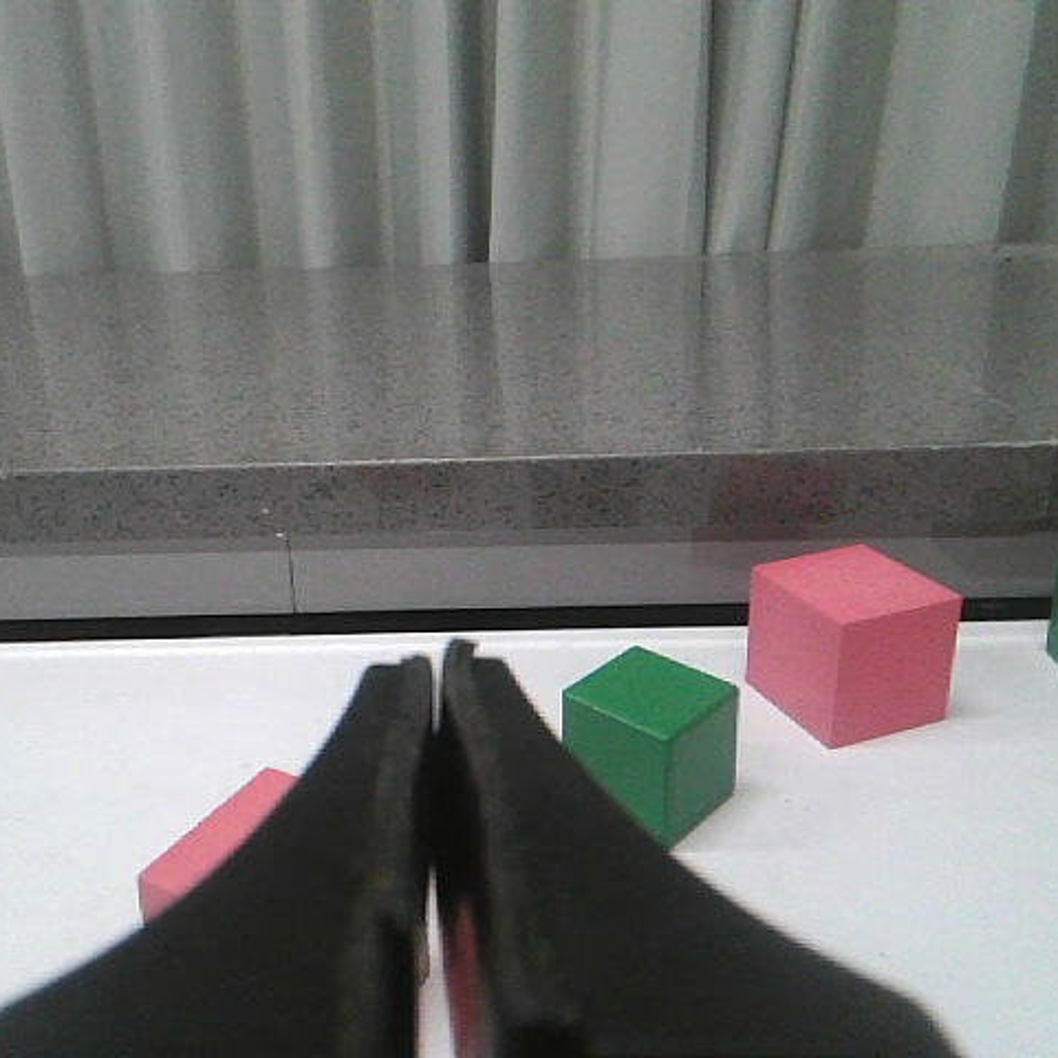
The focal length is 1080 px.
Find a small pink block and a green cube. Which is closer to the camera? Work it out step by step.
Small pink block: at (223, 829), depth: about 33.1 cm
Green cube: at (653, 741), depth: about 38.9 cm
Comparison: 33.1 < 38.9
Answer: small pink block
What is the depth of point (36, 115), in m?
1.056
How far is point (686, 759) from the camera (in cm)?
39.5
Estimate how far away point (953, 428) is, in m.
0.541
